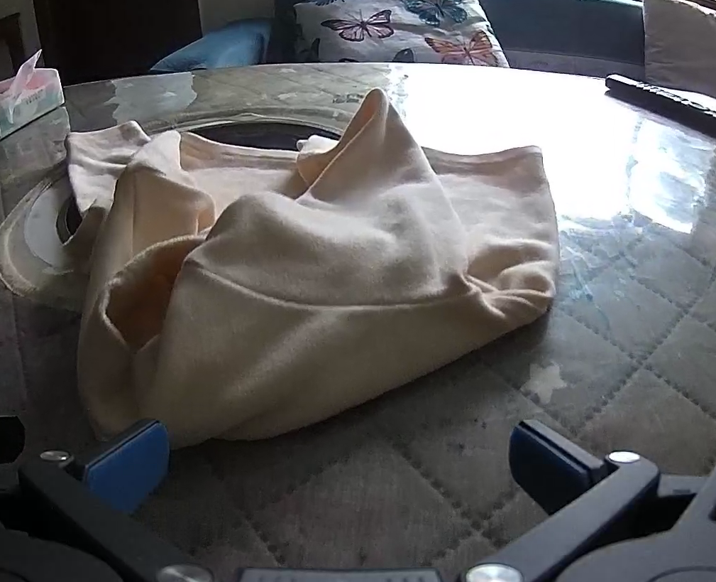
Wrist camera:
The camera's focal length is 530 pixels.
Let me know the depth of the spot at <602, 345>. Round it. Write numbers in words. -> twenty-two centimetres
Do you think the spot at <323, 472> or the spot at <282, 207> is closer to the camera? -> the spot at <323, 472>
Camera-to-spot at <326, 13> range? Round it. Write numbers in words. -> one hundred fifty-three centimetres
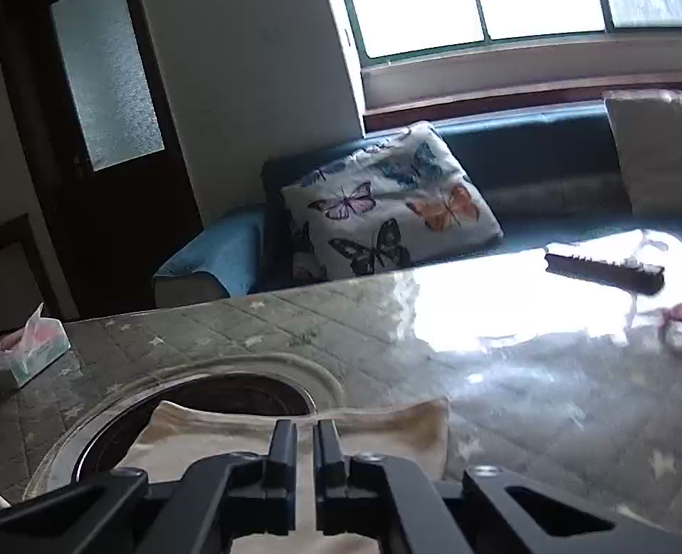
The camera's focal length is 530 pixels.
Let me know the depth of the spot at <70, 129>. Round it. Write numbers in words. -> two hundred forty-seven centimetres
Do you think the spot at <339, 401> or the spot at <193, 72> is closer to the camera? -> the spot at <339, 401>
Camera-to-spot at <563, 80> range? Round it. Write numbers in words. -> two hundred thirty-eight centimetres
